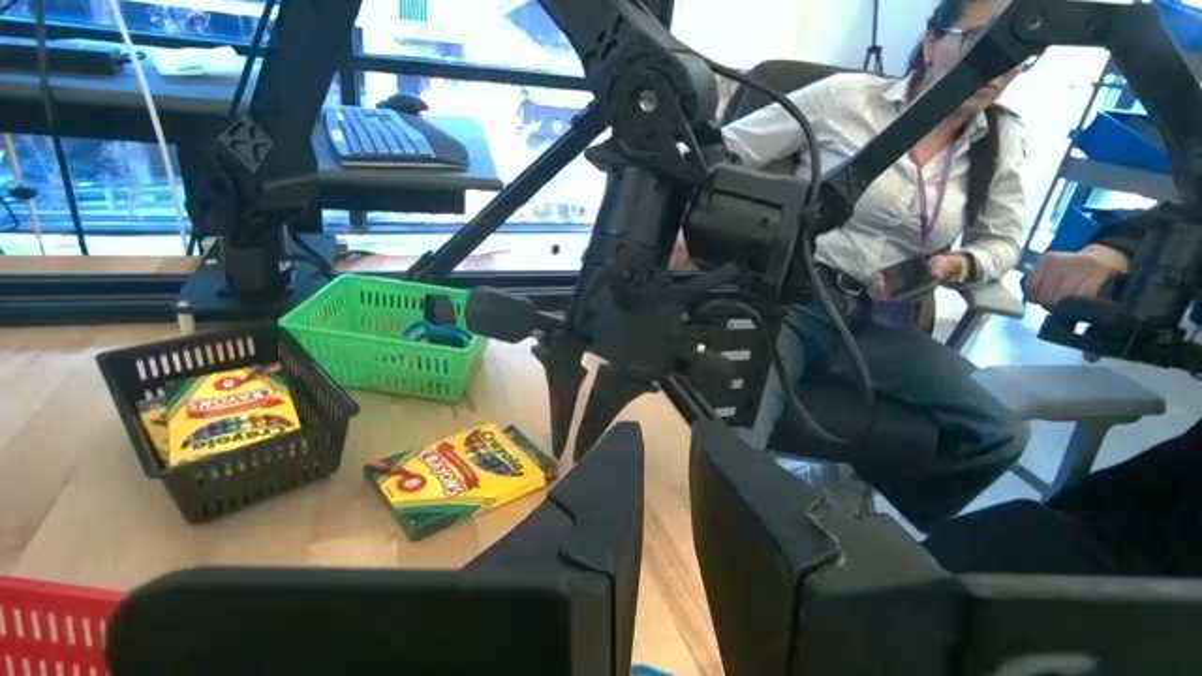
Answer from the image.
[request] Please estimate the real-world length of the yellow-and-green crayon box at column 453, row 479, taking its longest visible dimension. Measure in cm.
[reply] 11.2
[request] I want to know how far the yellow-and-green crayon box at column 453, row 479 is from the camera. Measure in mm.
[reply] 395
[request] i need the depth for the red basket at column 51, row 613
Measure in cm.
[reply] 24.5
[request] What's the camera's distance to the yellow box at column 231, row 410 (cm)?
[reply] 39.2
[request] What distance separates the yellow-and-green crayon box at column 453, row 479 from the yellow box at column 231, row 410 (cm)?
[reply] 15.1
